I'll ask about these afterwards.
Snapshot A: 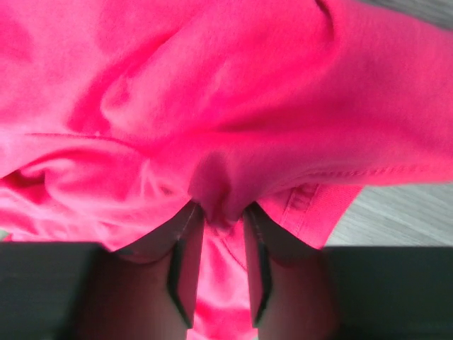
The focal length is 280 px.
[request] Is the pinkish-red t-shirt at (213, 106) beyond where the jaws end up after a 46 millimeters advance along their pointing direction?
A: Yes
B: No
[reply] B
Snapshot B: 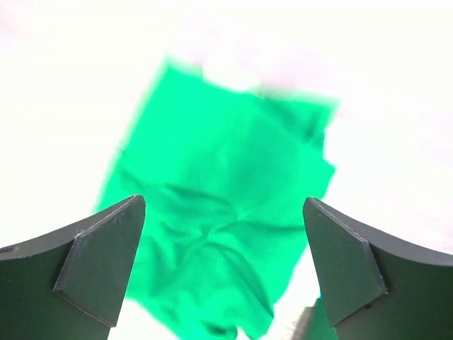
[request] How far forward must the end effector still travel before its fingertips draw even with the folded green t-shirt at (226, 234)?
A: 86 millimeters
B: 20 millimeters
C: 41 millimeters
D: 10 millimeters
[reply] C
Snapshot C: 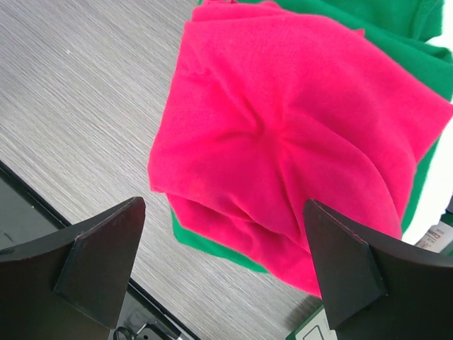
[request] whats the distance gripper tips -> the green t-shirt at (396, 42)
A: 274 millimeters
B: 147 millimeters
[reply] B
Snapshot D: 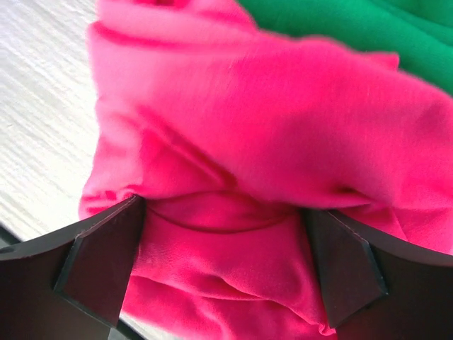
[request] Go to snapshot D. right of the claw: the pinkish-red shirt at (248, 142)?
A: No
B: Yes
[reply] B
